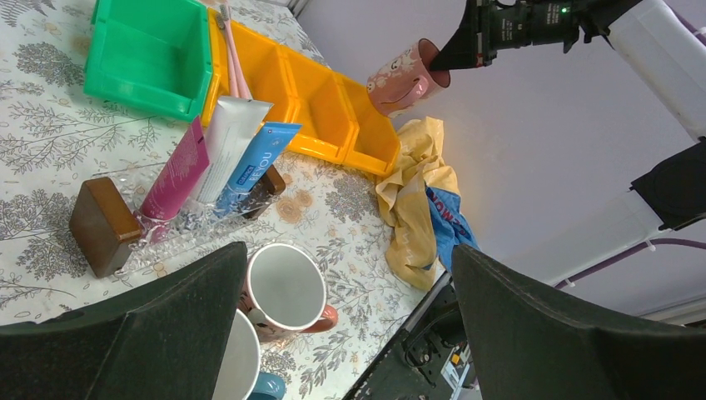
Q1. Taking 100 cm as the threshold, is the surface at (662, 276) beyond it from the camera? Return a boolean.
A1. False

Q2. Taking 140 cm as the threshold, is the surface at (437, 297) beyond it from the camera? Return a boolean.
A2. False

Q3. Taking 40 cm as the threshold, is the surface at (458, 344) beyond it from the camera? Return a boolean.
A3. True

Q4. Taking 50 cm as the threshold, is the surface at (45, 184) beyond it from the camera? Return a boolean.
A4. False

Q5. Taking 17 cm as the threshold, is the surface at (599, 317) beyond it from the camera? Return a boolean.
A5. False

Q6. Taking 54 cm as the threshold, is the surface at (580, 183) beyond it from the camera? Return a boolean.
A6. True

